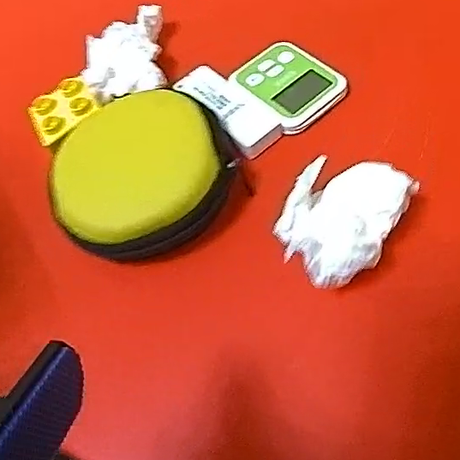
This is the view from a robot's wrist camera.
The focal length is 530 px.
If a detector's box slid from the green timer onto the yellow toy block near <63, 108> by mistake, did it slide right or left?
=> Left
If this image were projected onto a thin screen and watched from behind the screen, would the yellow toy block near <63, 108> appear to the right or left of the green timer?
=> Right
